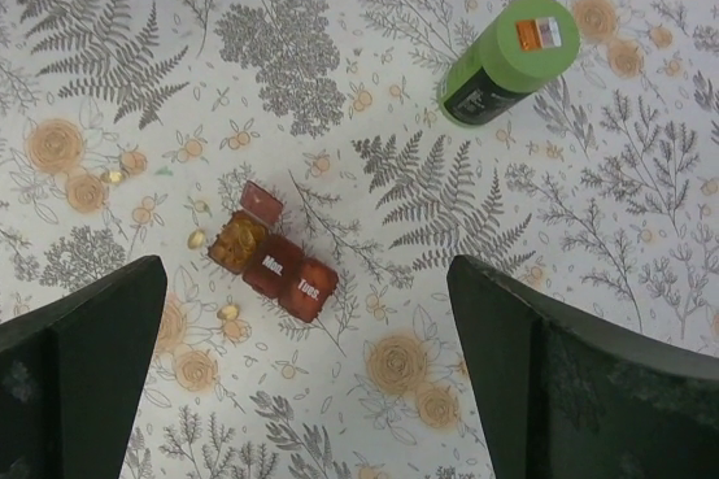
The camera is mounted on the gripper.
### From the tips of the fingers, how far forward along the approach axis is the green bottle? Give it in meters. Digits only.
0.170

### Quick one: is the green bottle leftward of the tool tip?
nope

